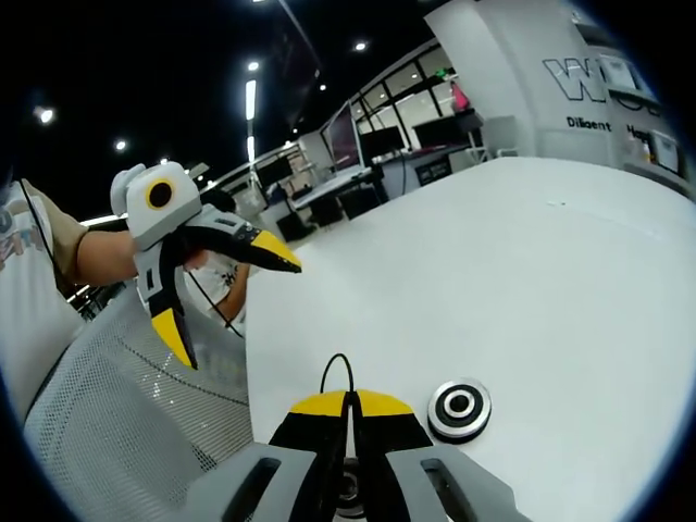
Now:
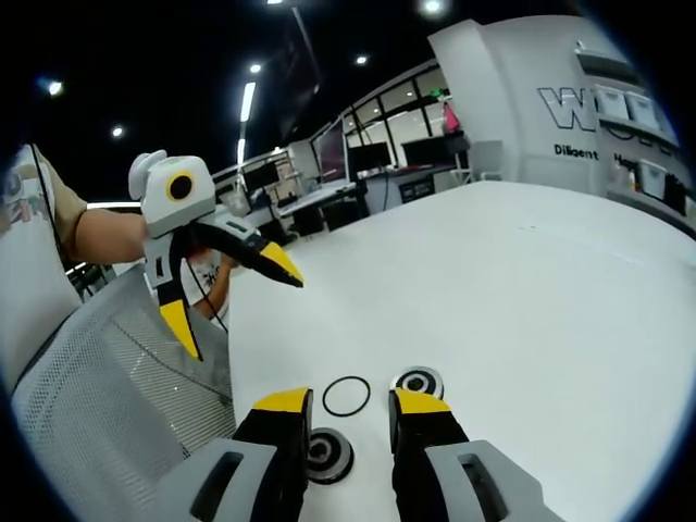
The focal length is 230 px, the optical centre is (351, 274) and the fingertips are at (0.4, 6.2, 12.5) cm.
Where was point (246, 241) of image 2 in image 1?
[236, 235]
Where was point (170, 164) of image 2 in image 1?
[146, 175]
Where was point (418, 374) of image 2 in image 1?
[462, 390]
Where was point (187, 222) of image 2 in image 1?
[175, 228]
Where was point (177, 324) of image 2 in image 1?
[169, 335]
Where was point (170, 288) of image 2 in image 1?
[160, 299]
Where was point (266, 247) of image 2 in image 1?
[258, 237]
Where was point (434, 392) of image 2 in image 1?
[481, 410]
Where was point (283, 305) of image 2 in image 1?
[302, 301]
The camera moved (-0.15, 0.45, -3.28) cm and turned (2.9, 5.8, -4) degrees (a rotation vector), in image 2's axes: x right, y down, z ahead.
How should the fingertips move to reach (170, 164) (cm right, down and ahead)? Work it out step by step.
Same point in image 1: (146, 175)
Lens distortion: too large to triangulate
Estimated depth ≈ 13.7 cm
Right of the camera ≈ -15.8 cm
Down from the camera ≈ -9.6 cm
Offset = (right, down, depth) − fingertips = (-15.8, -9.6, 13.7) − (0.4, 6.2, 12.5) = (-16.2, -15.8, 1.2) cm
Between the fingers? no
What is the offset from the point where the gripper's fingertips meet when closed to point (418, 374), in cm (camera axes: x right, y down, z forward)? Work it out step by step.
Same point in image 1: (462, 390)
Lens distortion: too large to triangulate
Estimated depth ≈ 16.1 cm
Right of the camera ≈ 5.2 cm
Down from the camera ≈ 7.8 cm
Offset = (right, down, depth) − fingertips = (5.2, 7.8, 16.1) − (0.4, 6.2, 12.5) = (4.8, 1.6, 3.6) cm
Between the fingers? no
